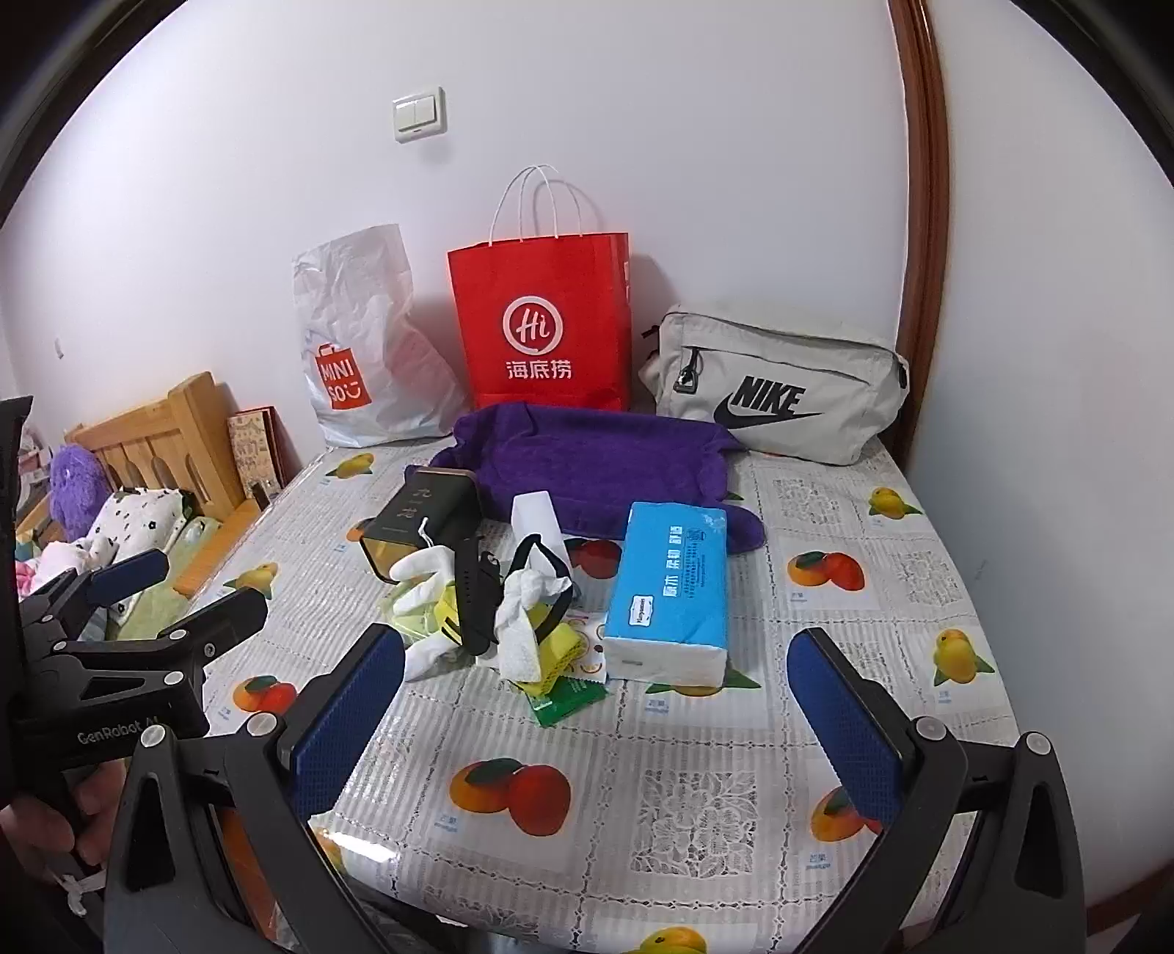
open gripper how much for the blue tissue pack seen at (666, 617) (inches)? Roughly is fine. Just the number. 3
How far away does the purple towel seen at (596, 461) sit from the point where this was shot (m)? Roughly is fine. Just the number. 0.57
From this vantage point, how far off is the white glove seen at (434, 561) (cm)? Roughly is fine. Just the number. 36
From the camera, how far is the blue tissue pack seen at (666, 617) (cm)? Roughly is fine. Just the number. 31
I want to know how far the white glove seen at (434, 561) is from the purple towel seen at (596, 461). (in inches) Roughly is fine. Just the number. 11
